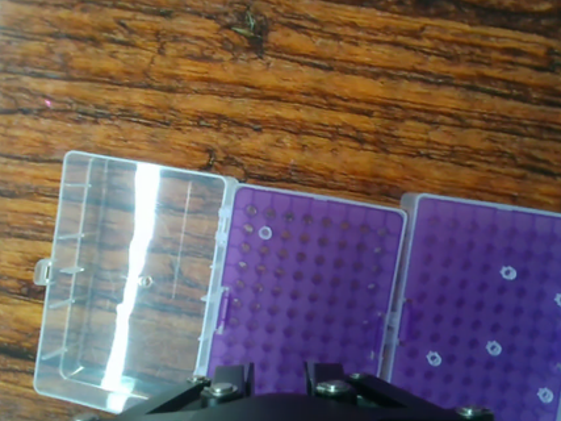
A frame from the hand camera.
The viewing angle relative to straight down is 4°.
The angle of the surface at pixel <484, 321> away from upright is 89°.
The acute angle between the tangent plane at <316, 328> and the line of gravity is 89°.
